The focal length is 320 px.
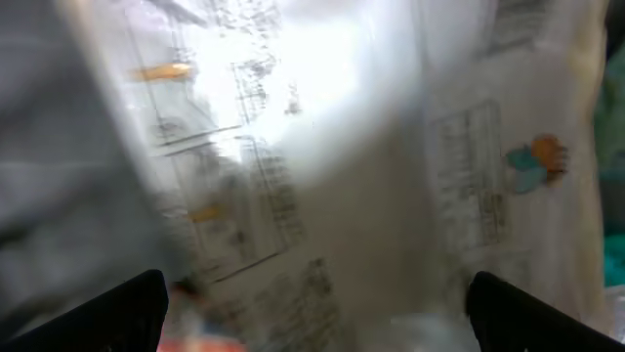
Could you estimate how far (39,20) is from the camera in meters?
0.11

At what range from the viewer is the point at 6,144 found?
12.1cm

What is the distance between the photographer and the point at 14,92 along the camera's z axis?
4.49 inches

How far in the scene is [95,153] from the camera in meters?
0.13

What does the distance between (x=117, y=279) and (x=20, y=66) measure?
9.9cm

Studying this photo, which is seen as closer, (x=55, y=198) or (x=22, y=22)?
(x=22, y=22)

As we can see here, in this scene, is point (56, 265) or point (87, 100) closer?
point (87, 100)

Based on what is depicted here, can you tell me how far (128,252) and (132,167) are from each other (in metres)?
0.04

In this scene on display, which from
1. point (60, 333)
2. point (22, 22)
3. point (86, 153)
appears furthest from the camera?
point (86, 153)

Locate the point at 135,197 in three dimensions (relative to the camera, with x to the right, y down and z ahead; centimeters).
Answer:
(-7.8, 0.9, 13.7)

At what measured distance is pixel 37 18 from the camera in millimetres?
106

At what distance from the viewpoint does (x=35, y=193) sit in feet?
0.43

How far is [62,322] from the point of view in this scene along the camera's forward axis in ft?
0.21

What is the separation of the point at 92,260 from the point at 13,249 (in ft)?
0.10

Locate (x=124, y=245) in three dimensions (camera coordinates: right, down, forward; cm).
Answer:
(-8.9, 3.3, 14.7)

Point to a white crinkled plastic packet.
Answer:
[322, 196]

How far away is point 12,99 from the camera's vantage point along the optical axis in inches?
4.52

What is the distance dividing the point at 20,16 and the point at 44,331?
10.4cm
